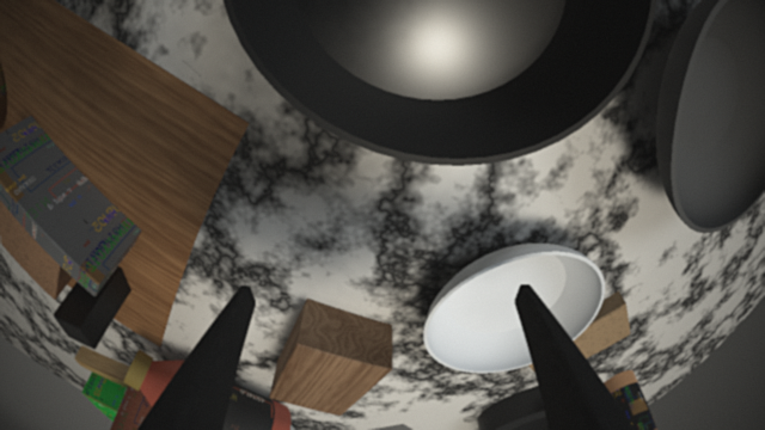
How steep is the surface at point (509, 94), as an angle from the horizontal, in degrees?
75
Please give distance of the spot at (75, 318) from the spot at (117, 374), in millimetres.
182
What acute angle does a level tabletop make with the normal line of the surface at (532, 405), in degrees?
1
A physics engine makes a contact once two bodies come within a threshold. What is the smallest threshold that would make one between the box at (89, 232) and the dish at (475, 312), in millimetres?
147
